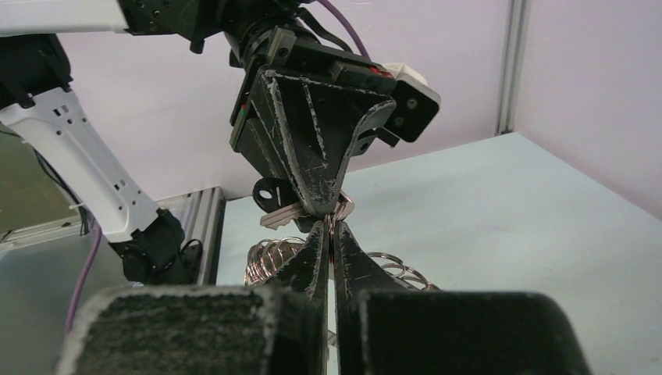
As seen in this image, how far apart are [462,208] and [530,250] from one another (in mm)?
135

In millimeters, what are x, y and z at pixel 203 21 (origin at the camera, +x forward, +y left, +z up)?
(239, 93, 120)

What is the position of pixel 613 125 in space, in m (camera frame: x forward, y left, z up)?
(0.568, -0.479, 0.109)

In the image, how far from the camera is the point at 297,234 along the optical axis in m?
0.623

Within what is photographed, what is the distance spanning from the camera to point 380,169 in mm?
768

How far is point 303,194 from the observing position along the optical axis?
0.501ft

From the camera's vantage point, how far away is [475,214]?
594mm

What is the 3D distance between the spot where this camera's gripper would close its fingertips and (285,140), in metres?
0.048

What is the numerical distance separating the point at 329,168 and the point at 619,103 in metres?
0.621

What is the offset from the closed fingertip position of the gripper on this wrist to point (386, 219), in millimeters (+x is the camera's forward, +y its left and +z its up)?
(472, -99, -40)

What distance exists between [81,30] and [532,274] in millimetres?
593

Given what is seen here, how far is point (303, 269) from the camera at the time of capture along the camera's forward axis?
88 mm

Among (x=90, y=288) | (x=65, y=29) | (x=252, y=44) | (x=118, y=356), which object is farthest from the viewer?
(x=90, y=288)

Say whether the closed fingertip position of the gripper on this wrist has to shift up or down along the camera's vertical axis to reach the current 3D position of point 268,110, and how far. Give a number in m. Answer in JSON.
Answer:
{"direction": "up", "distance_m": 0.057}

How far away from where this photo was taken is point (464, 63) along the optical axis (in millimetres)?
761

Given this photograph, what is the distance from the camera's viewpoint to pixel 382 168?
2.529 ft

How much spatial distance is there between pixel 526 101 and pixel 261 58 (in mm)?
760

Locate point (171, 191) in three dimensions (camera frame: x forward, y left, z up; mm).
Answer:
(803, 390, -5)

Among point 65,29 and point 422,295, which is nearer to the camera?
point 422,295

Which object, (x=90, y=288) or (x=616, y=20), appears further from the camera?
(x=90, y=288)

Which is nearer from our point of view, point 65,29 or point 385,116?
point 385,116

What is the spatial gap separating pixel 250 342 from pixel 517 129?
92.3 centimetres

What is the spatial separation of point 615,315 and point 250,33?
0.512m

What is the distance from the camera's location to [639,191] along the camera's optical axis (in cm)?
54.8

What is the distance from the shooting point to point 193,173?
0.788m

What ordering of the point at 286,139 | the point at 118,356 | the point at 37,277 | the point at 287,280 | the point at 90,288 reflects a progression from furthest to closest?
the point at 37,277 → the point at 90,288 → the point at 286,139 → the point at 287,280 → the point at 118,356

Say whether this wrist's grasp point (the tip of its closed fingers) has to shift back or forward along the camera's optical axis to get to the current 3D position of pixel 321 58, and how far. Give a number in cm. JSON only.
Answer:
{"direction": "forward", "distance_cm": 5.5}
